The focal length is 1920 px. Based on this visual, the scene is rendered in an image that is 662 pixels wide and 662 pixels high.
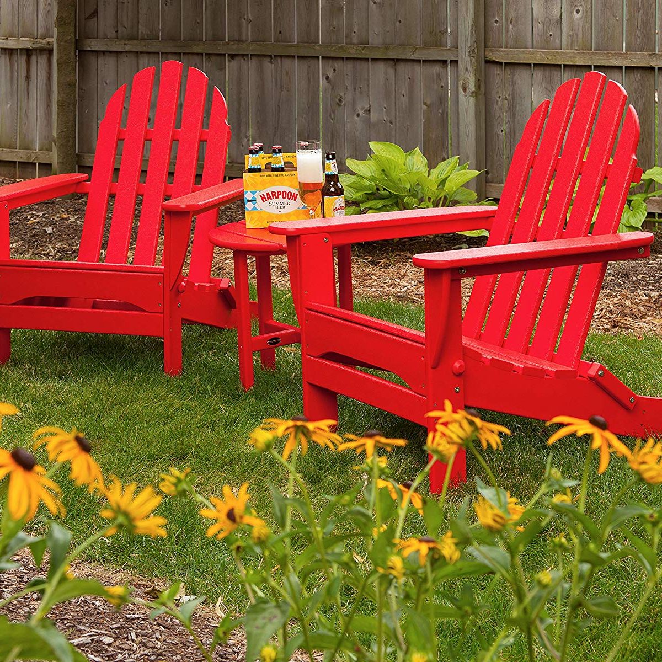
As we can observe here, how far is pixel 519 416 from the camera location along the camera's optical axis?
6250 millimetres

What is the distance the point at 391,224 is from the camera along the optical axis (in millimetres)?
6630

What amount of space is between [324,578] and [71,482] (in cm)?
118

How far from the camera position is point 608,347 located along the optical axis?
328 inches

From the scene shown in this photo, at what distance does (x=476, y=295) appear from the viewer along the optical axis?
6697mm

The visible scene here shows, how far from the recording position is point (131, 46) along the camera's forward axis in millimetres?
15817

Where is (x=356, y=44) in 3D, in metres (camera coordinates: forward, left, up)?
(13.90, -0.19, 2.07)

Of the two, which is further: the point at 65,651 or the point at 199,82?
the point at 199,82

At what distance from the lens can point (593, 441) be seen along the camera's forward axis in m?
1.83

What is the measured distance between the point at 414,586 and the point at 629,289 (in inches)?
318

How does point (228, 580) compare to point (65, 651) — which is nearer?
point (65, 651)

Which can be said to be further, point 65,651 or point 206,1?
point 206,1

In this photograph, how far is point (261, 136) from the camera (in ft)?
49.2

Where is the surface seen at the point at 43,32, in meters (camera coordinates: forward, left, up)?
(16.91, 2.54, 2.63)

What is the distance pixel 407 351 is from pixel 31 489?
4.07 metres

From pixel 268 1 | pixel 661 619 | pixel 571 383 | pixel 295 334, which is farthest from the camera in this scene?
pixel 268 1

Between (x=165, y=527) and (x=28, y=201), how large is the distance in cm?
340

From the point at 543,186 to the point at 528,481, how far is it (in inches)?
58.1

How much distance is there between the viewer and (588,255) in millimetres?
5426

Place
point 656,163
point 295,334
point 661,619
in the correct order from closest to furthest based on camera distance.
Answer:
1. point 661,619
2. point 295,334
3. point 656,163

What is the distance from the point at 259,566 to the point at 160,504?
791 millimetres

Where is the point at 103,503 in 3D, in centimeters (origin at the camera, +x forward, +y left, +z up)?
(547, 65, -49)

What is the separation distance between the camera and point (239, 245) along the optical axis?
7077 millimetres
